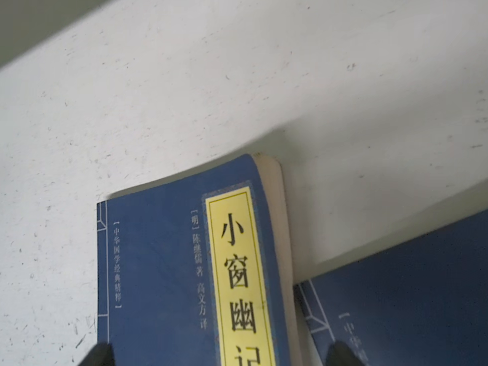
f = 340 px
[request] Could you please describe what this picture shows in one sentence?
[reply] Two dark blue books with Chinese writing on their covers lie on a scuffed white surface.
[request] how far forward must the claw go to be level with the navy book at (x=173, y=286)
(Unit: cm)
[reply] 7.8
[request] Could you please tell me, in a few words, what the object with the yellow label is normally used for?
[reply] Reading
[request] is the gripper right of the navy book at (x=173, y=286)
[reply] Yes
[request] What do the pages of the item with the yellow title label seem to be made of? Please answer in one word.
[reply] Paper
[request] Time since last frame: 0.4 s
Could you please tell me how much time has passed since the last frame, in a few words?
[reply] 0.4 s
